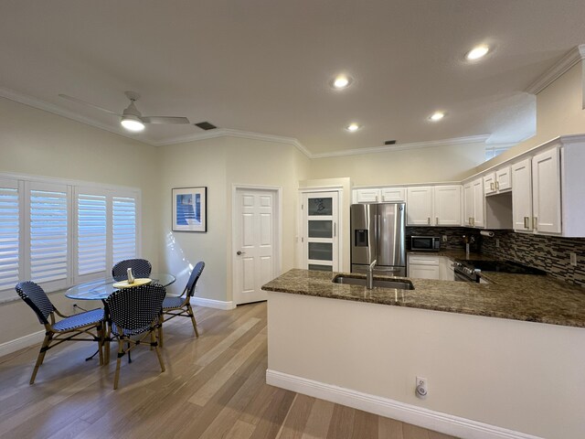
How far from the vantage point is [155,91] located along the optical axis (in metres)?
2.63

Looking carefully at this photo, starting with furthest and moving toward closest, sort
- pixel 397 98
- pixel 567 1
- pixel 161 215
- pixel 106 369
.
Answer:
pixel 161 215, pixel 397 98, pixel 106 369, pixel 567 1

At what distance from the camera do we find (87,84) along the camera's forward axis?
2.48m

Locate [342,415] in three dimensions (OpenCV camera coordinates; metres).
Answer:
(0.38, 1.48, 1.77)

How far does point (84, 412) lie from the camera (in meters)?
1.82

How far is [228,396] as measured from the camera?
77.5 inches

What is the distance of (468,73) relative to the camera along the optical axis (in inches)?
90.9

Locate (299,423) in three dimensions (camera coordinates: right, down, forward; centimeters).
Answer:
(5, 148, 170)

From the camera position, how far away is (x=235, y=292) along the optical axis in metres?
3.94

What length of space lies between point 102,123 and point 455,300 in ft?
15.7

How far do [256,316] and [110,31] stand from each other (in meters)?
3.51

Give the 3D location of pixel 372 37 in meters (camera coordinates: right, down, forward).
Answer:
(0.63, -1.43, 1.85)

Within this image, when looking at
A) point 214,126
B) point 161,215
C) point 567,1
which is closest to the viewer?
point 567,1

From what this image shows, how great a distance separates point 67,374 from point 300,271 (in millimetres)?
2454

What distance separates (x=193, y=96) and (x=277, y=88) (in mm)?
1011

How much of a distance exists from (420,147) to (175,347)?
511 centimetres

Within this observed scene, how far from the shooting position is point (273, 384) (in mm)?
2084

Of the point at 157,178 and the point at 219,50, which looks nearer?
the point at 219,50

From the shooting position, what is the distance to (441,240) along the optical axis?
14.5ft

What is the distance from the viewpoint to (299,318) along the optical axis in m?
2.01

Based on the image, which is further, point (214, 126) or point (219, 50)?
point (214, 126)

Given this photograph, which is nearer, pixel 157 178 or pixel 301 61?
pixel 301 61

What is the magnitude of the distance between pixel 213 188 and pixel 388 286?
3.03m
